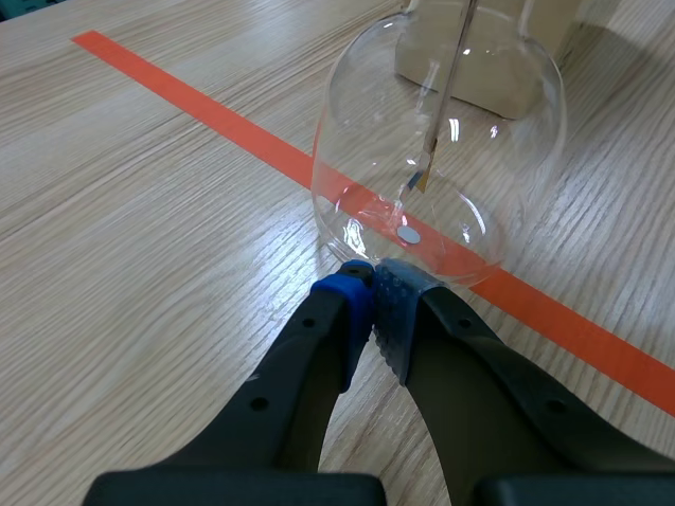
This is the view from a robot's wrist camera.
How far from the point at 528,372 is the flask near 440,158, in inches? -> 6.8
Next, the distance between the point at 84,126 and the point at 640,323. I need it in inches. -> 12.2
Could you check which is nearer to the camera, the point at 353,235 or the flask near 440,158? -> point at 353,235
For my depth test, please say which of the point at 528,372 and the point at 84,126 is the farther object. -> point at 84,126
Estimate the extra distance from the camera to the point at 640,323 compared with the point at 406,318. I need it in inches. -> 2.1
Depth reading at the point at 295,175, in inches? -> 8.9
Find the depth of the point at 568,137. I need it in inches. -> 10.0
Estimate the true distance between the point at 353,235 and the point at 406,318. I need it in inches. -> 3.1
